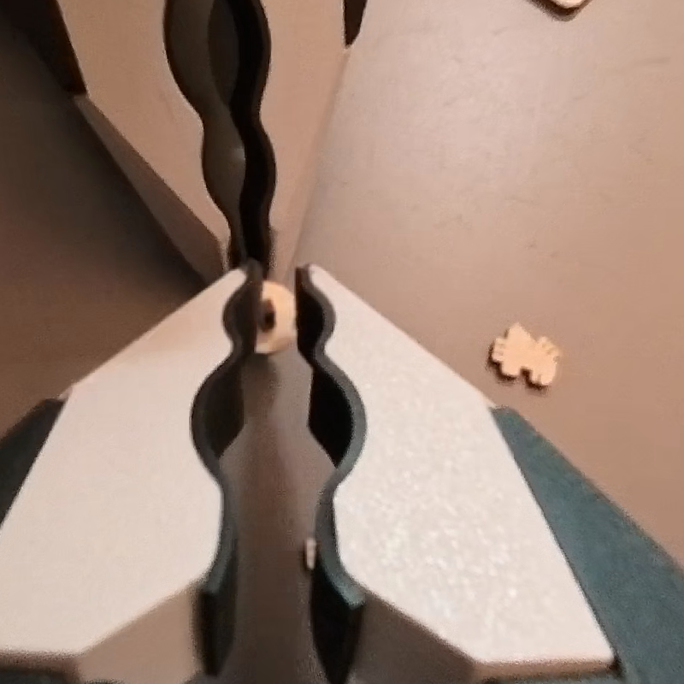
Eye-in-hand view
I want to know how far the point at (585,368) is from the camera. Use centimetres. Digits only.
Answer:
18.6
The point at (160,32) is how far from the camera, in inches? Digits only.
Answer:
5.4
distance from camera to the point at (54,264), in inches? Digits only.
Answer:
7.1
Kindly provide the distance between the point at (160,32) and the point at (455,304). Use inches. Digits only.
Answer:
3.9
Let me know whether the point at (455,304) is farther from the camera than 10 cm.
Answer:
yes
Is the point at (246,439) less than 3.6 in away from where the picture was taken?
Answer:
no
